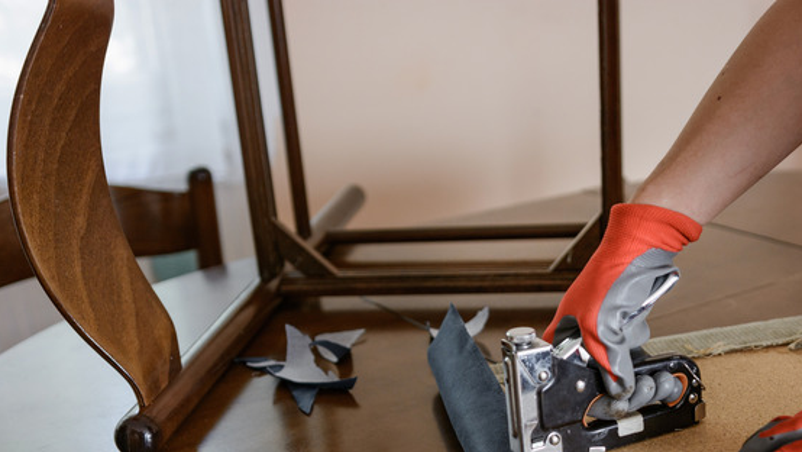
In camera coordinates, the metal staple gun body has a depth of 107.4 cm.
